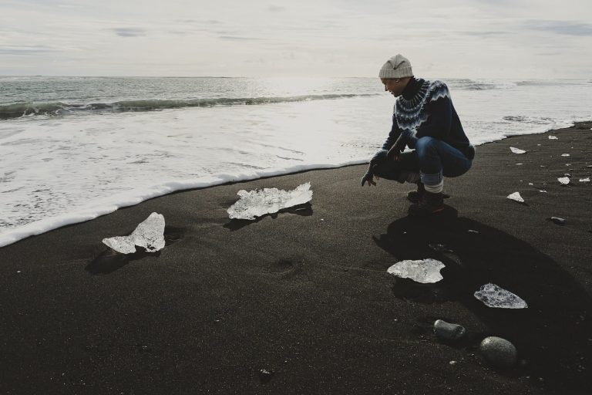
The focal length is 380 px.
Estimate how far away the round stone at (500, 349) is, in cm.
165.4
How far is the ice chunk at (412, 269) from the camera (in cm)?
235.2
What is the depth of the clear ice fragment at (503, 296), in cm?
206.8
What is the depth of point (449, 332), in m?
1.81
